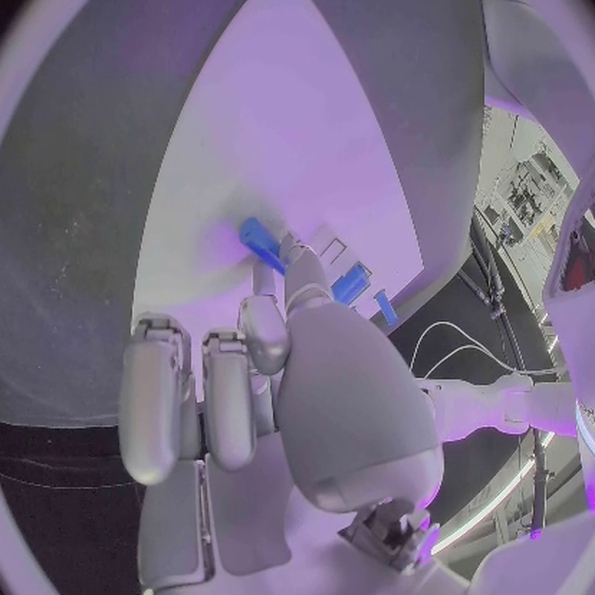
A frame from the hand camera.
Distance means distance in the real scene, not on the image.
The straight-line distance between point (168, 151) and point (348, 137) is 0.099 meters.
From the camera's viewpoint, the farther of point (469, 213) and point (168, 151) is point (469, 213).
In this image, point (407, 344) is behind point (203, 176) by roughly 0.577 meters.
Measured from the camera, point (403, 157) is 0.128 meters away.
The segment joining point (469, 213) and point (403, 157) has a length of 0.269 meters.
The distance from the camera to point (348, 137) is 0.103 meters.
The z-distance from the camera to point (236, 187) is 0.098 meters.
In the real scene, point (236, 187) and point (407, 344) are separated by 0.748 meters, point to point.
